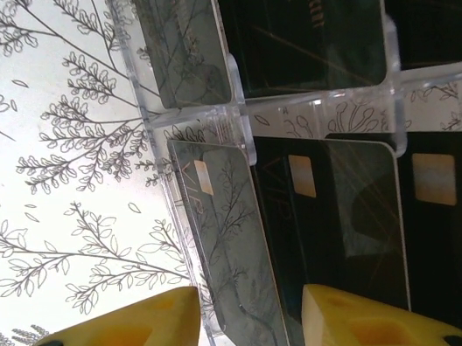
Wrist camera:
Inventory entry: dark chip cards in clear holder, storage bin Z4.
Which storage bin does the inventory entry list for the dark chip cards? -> The entry lists storage bin Z4.
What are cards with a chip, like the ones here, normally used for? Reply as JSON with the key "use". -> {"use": "making payments"}
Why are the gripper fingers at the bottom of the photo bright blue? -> They aren't blue; the gripper fingers are yellow.
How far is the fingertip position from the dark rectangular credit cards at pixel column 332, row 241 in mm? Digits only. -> 28
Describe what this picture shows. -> Several dark, glossy cards, some with gold-coloured chips, sit in clear plastic holders on a white surface patterned with black leafy branches, with two yellow gripper fingers at the bottom edge.
